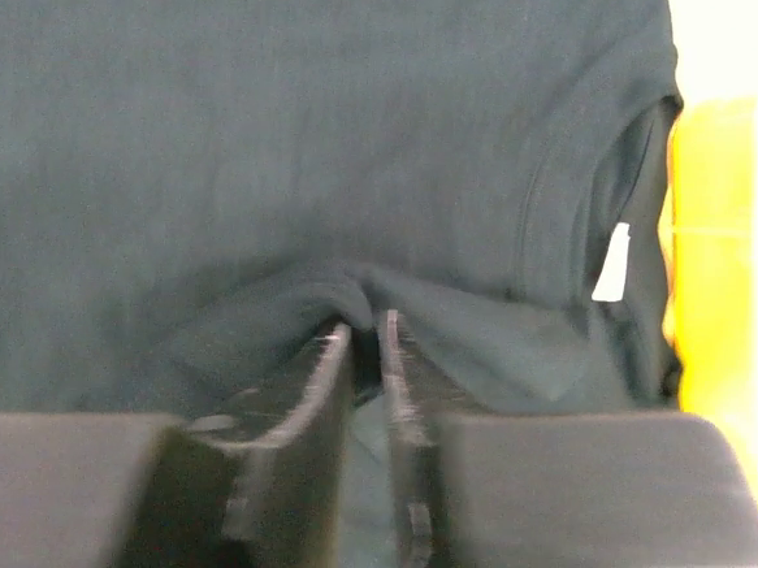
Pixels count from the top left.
(1) Is the cloth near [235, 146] less than 5 centimeters away from the gripper tips or not?
a: No
b: Yes
Solution: a
